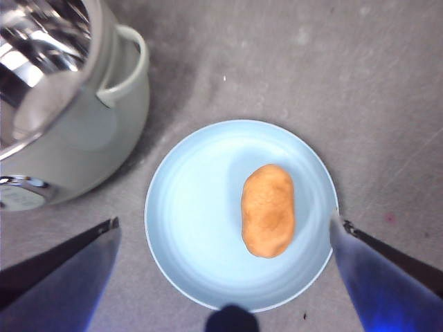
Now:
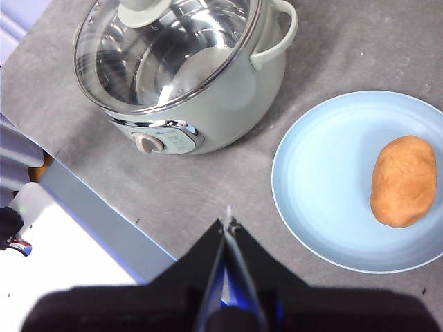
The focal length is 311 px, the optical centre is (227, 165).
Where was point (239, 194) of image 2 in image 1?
hidden
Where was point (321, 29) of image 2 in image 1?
[183, 53]
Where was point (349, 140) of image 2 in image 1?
[221, 171]
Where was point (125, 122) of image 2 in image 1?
out of view
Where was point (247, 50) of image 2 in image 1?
[91, 88]
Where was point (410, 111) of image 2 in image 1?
[272, 137]
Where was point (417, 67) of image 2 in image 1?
[274, 92]
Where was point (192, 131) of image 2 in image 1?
[38, 184]
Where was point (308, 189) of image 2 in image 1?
[187, 229]
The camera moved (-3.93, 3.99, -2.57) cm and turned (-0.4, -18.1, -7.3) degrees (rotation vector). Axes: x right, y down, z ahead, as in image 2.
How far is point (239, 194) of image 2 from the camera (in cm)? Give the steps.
In image 1: hidden, so can't triangulate
Depth by eye: about 40.1 cm
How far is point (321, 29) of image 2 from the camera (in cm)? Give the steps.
In image 1: (183, 53)
Lens distortion: small
Without the rotation = (183, 53) rotated by (0.4, 18.1, 7.3) degrees = (297, 51)
Disparity in x = 297 - 321 = -24 px
Pixels from centre = 297 - 227 = 70 px
Depth = (focal length * move right - pixels from centre * move ahead) / disparity = (311 * (-3.93) - 70 * (-2.57)) / (-24) = (-1222.23 - (-179.9)) / (-24) = -1042.33 / (-24) = 43.4 cm
